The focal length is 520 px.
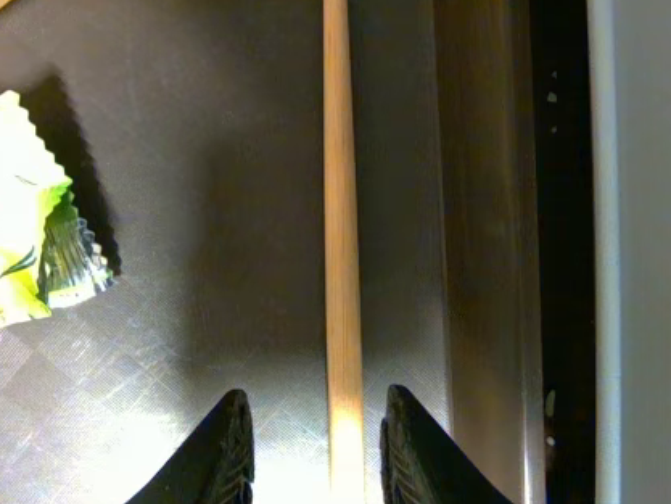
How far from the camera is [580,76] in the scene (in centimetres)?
10.5

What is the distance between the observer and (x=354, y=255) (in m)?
0.11

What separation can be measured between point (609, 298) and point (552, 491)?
4.9 centimetres

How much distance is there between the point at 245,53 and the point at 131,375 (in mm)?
75

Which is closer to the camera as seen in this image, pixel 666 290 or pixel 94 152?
pixel 666 290

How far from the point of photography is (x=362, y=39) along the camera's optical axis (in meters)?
0.11

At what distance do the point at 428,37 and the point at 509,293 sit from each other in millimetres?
57

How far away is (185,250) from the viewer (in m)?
0.11

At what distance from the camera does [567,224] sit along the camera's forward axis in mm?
108

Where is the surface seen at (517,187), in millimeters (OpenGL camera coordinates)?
(38, 13, -111)

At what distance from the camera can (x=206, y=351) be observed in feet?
0.38

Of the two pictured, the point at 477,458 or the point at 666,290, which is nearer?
the point at 666,290

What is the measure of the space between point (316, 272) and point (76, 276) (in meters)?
0.05

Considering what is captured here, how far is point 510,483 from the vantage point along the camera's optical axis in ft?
0.38

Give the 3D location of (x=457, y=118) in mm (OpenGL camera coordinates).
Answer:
(26, 29, -113)

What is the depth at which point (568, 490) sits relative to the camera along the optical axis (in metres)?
0.11

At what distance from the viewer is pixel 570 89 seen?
0.347ft

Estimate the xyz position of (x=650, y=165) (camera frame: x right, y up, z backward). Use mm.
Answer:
(46, 13, -78)

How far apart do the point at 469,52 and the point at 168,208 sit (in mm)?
72

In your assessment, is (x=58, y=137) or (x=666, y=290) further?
(x=58, y=137)
